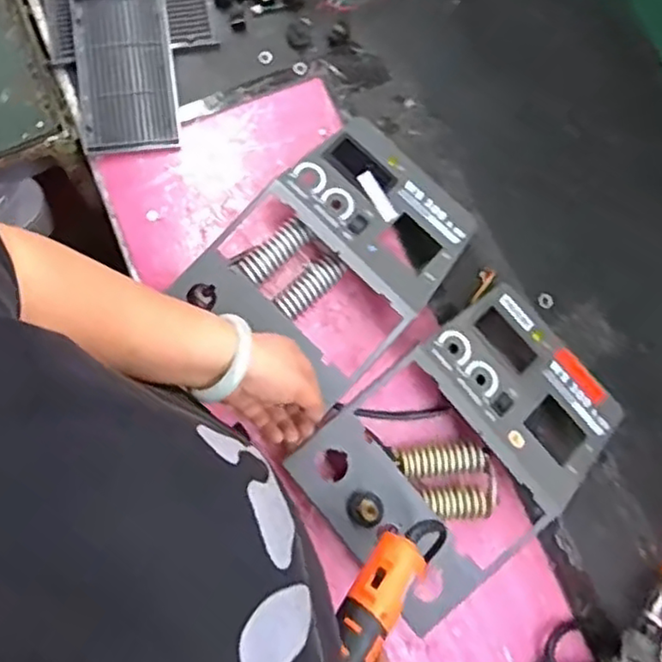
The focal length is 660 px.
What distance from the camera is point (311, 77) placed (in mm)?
762

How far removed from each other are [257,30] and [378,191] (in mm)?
257

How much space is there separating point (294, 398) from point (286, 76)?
406 millimetres

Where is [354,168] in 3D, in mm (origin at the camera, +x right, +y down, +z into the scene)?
(23, -176, 701)

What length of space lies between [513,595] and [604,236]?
0.396m

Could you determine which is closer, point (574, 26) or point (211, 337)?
point (211, 337)

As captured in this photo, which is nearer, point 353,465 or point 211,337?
point 211,337

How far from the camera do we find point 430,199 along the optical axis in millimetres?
723

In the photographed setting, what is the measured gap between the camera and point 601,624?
0.791 meters

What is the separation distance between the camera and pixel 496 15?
2.626ft

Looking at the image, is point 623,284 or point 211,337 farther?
point 623,284

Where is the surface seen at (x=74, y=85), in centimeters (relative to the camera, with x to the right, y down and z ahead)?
(-30.1, -28.8, 70.2)

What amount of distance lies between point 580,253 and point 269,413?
41.8cm

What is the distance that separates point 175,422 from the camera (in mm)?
266

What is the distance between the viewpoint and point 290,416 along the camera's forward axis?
623 mm

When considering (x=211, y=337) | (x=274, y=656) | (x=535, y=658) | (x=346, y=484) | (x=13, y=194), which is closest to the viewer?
(x=274, y=656)

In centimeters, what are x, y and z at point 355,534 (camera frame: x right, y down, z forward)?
(1.6, 18.6, 67.5)

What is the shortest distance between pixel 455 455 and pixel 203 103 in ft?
1.563

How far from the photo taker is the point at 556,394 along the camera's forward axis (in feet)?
2.416

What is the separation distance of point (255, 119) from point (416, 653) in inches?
23.13

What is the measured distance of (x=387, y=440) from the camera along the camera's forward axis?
0.735 metres

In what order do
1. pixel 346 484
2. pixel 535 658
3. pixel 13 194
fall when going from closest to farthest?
pixel 346 484 → pixel 535 658 → pixel 13 194

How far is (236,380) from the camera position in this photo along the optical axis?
0.516 metres
